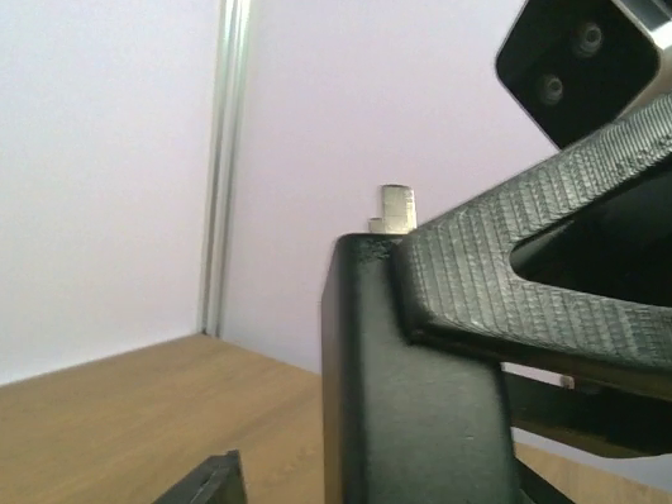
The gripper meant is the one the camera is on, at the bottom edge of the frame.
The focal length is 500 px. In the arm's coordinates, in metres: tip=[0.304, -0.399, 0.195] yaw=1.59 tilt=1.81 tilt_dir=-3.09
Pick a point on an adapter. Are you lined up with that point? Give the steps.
Adapter: pixel (414, 415)
Where the gripper would land if it went straight down: (359, 484)
Error right in the image ≈ 0.005 m
Error up in the image ≈ -0.021 m (as if seen from straight overhead; perspective puts the point's pixel above the landing spot)
Image right, in the arm's axes = (cos(yaw), sin(yaw)) = (cos(1.59), sin(1.59)) = (-0.019, 1.000)
Image up, in the arm's axes = (-sin(yaw), cos(yaw)) = (-1.000, -0.019)
Move = error right × image right + error up × image up = 0.005 × (-0.019, 1.000) + (-0.021) × (-1.000, -0.019) = (0.021, 0.005) m
Target = tip + move = (0.304, -0.399) + (0.021, 0.005) = (0.325, -0.394) m
Length of the move = √(0.021² + 0.005²) = 0.022 m
Lined up (within 0.02 m)? 0.022 ≥ 0.02, so no
